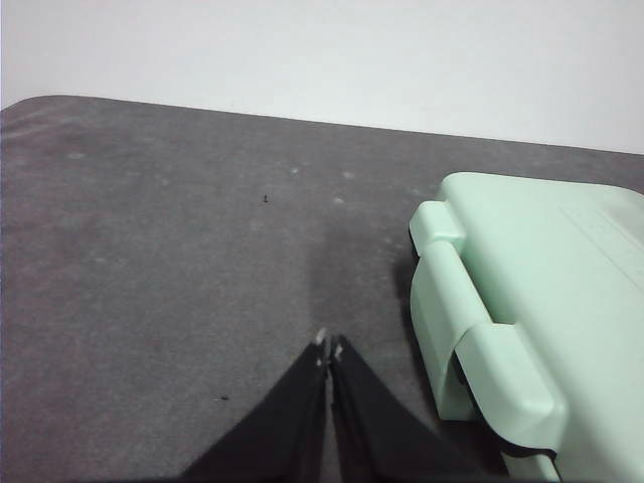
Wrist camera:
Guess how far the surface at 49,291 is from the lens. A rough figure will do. 31 centimeters
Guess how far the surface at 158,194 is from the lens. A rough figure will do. 44 centimeters
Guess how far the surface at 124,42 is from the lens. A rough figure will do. 63 centimeters
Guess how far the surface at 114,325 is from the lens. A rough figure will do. 29 centimeters
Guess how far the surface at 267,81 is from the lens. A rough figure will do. 67 centimeters
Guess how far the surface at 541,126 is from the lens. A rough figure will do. 73 centimeters
